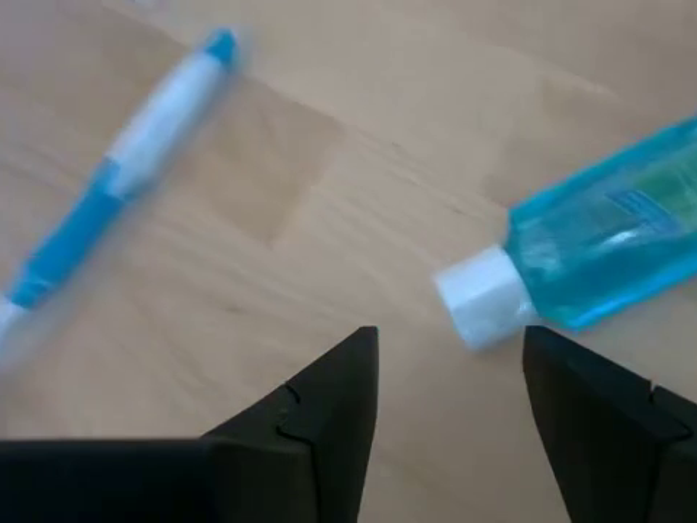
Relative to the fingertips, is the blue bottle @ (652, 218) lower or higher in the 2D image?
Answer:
higher
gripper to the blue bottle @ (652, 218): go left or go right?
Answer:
right
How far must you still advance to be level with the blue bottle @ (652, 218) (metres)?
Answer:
0.02 metres
